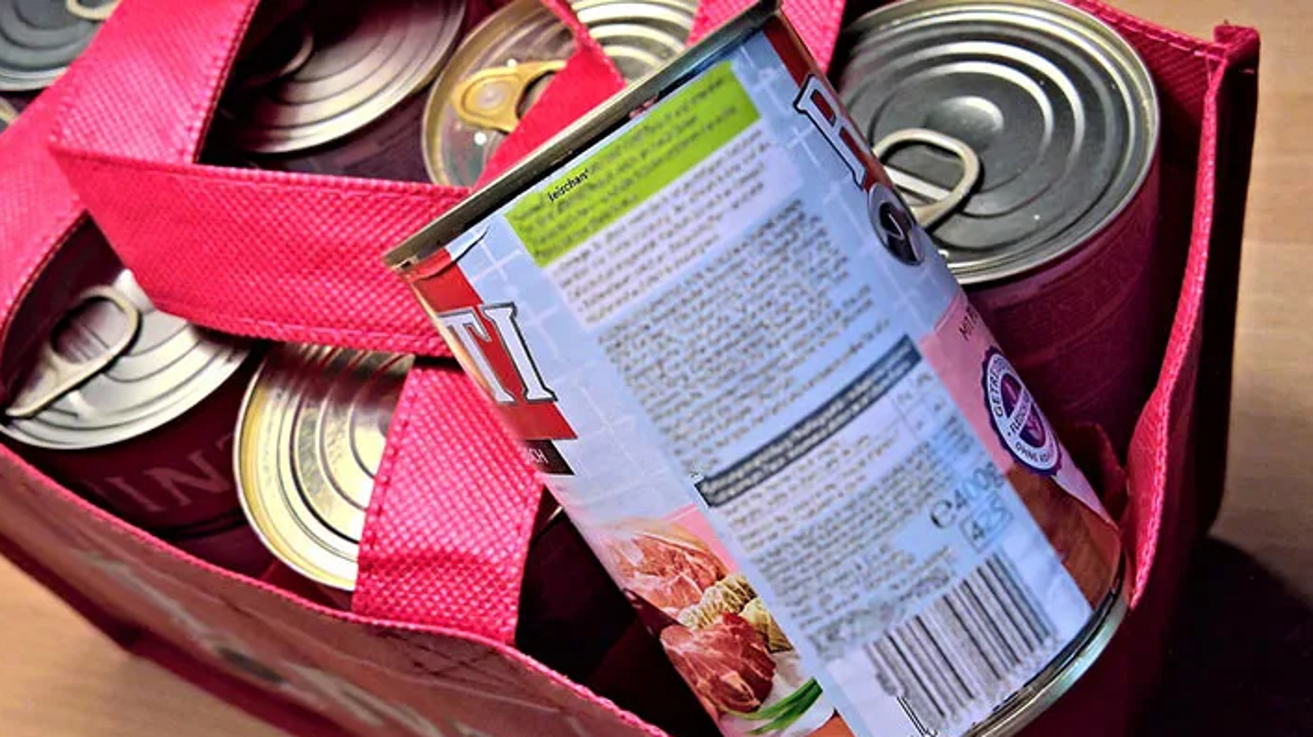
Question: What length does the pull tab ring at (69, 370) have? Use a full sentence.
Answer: The estimate for the length of the pull tab ring at (69, 370) is 4.0cm.

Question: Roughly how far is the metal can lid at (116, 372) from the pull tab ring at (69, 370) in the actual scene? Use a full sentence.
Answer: The 3D distance between the metal can lid at (116, 372) and the pull tab ring at (69, 370) comes to 1.2cm.

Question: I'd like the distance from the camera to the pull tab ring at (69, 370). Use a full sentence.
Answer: The pull tab ring at (69, 370) appears at a camera distance of 52.4cm.

